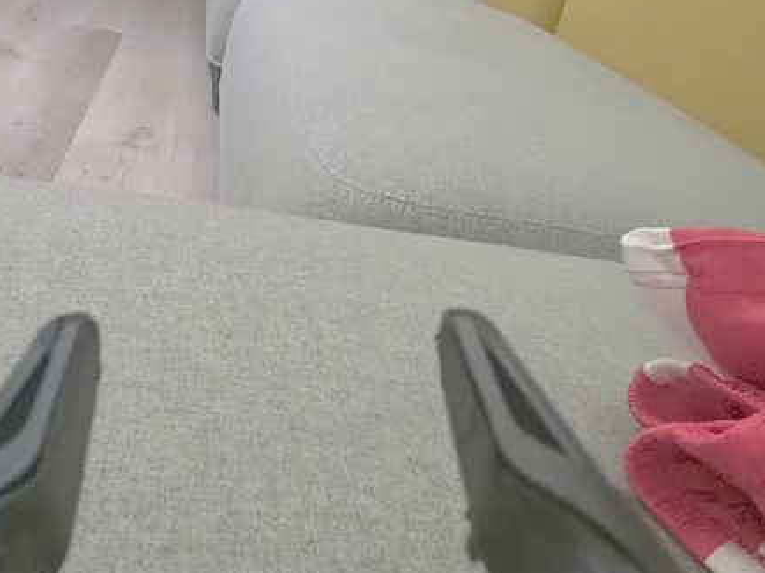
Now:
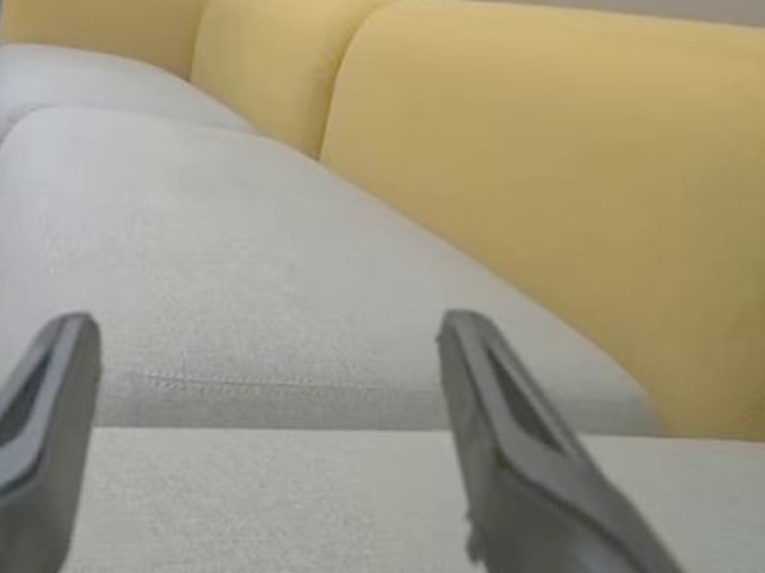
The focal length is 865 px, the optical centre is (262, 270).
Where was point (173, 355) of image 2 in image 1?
[420, 183]
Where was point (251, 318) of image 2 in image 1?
[494, 158]
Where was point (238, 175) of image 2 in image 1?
[477, 37]
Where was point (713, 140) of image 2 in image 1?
out of view
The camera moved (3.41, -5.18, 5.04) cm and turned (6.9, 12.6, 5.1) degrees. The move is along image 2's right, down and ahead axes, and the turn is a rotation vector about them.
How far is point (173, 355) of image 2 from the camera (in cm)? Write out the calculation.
Same point in image 1: (420, 183)
Lens distortion: small
With the camera's turn undone = (420, 183) rotated by (-6.9, -12.6, -5.1) degrees = (224, 283)
Parallax in y = 283 - 355 = -72 px
Pixels from centre = 283 - 270 = 13 px
Depth = (focal length * move down - pixels from centre * move ahead) / parallax = (865 * (-5.18) - 13 * 5.04) / (-72) = (-4480.7 - 65.52) / (-72) = -4546.22 / (-72) = 63.1 cm
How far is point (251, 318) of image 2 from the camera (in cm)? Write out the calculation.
Same point in image 1: (494, 158)
Lens distortion: small
With the camera's turn undone = (494, 158) rotated by (-6.9, -12.6, -5.1) degrees = (292, 254)
Parallax in y = 254 - 318 = -64 px
Pixels from centre = 254 - 270 = -16 px
Depth = (focal length * move down - pixels from centre * move ahead) / parallax = (865 * (-5.18) - (-16) * 5.04) / (-64) = (-4480.7 - (-80.64)) / (-64) = -4400.06 / (-64) = 68.8 cm
